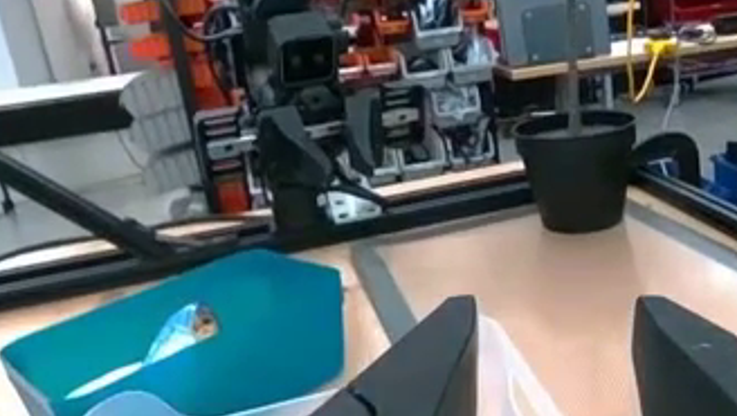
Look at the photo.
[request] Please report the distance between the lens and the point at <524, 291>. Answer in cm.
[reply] 56.0cm.
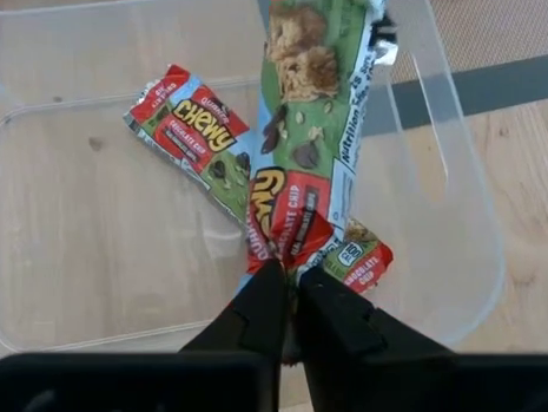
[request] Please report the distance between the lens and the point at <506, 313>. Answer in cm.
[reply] 18.5cm.
